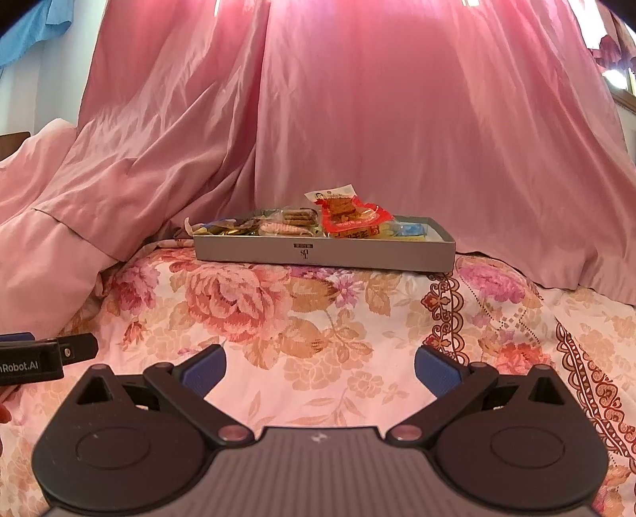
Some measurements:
### If you measured straight from the spot at column 340, row 87 to the spot at column 200, row 116 with a ruler, what would you get? A rough figure will do.
Roughly 308 mm

### depth from camera for the spot at column 134, row 172
A rough figure will do.
Roughly 452 mm

### Need the closer of the spot at column 340, row 87 and the spot at column 364, row 383 to the camera.
The spot at column 364, row 383

### Distance of the spot at column 79, row 180 from camera < 210 mm?
No

### depth from camera for the spot at column 200, row 116
A rough figure will do.
Roughly 539 mm

